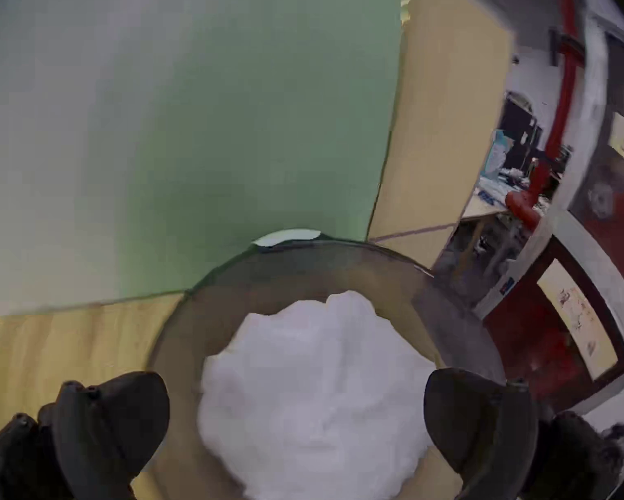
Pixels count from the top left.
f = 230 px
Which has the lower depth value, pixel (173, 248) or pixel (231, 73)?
pixel (231, 73)
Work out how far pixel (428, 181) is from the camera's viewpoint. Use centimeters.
48.3
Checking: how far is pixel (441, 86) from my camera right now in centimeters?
33.3
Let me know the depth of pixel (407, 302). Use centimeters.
26.0
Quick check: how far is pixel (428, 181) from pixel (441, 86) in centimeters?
21.7
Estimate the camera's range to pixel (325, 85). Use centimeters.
25.5
